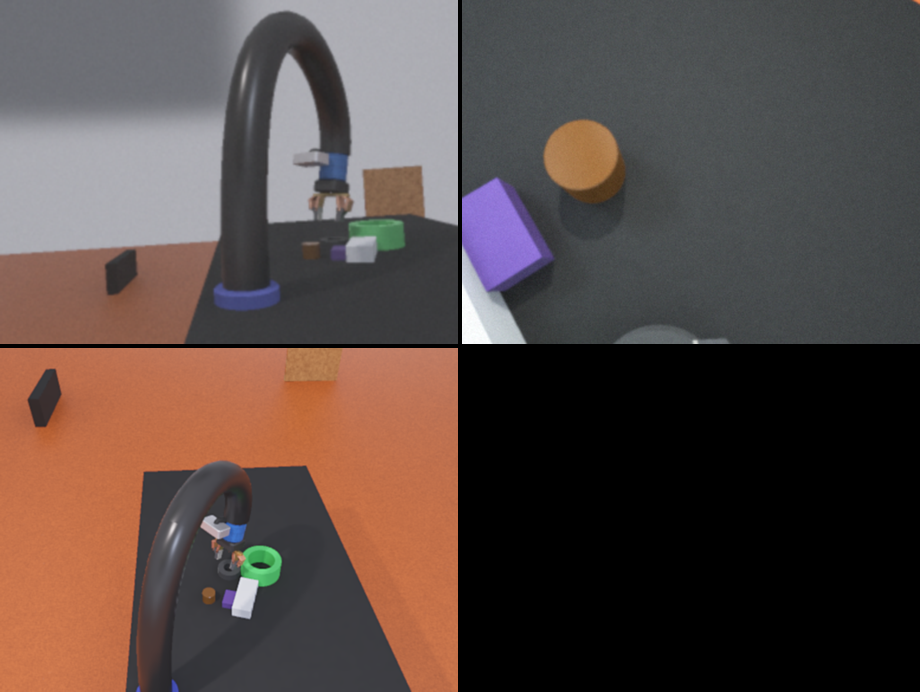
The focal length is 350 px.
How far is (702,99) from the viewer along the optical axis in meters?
0.200

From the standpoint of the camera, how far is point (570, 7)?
21.4 centimetres

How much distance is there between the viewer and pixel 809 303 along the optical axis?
0.561 ft

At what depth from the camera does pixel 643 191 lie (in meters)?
0.183

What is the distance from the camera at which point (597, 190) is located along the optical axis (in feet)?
0.524
